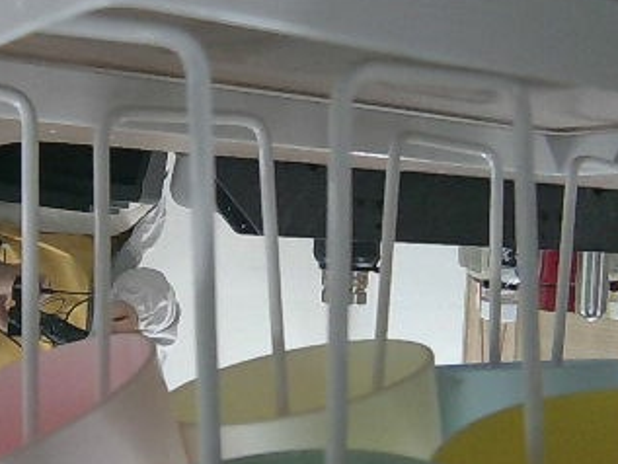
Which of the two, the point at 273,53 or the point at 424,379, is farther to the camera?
the point at 424,379

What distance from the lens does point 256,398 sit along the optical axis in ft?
0.808

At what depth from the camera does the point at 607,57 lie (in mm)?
140

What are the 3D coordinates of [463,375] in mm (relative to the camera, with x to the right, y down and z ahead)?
(43, 40, 257)

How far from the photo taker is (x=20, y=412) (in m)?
0.221

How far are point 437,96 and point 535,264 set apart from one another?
9.5cm

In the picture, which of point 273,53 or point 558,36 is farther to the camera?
point 273,53

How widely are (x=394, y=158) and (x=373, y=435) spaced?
0.080m

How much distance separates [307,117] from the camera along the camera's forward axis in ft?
0.872

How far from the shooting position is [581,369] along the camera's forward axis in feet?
0.875

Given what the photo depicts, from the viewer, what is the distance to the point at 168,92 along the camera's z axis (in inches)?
9.45

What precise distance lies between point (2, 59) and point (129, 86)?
0.110 ft

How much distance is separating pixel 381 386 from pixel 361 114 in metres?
0.094

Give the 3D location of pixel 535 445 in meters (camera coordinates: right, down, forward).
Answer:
(0.041, 0.039, 0.168)

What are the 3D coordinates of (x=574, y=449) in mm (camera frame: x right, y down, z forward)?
(55, 45, 193)

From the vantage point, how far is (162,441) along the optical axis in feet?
0.633

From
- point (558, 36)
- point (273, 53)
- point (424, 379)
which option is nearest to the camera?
point (558, 36)

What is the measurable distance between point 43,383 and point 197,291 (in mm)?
112

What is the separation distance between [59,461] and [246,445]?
51 millimetres

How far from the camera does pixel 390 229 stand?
9.90 inches

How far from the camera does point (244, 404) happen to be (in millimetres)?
244

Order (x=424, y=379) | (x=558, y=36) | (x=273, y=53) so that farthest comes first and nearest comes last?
1. (x=424, y=379)
2. (x=273, y=53)
3. (x=558, y=36)
